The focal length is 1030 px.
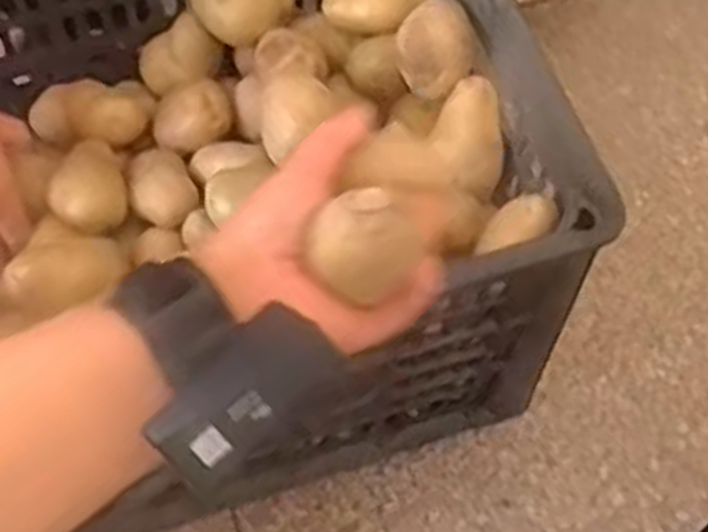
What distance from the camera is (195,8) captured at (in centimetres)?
74.8

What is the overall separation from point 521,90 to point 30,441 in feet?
1.319

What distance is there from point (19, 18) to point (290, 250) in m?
0.411

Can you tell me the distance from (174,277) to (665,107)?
702 mm

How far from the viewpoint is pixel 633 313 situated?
870 mm

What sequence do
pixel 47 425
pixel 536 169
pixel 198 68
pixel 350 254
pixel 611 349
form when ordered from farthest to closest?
pixel 611 349
pixel 198 68
pixel 536 169
pixel 350 254
pixel 47 425

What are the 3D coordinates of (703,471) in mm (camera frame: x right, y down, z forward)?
(277, 163, 818)

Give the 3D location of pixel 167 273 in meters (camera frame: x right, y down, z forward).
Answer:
(-0.073, 0.003, 0.402)

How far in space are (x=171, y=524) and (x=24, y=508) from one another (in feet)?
1.443

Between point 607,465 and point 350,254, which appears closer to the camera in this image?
point 350,254

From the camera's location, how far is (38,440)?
349 millimetres

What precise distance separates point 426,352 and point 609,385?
0.245 m

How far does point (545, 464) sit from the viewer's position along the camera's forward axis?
818 millimetres

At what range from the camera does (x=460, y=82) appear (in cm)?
67.0

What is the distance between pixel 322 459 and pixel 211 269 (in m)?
0.398

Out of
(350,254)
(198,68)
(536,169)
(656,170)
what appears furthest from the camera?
(656,170)

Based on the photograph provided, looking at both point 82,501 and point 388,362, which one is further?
point 388,362

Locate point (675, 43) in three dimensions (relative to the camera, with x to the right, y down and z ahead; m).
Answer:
(0.316, -0.219, 1.023)

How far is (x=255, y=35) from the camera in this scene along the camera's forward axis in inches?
29.31

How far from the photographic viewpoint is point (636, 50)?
1.019 meters

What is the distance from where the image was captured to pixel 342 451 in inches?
30.80

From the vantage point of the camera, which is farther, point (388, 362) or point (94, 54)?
point (94, 54)

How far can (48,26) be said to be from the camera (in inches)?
29.20
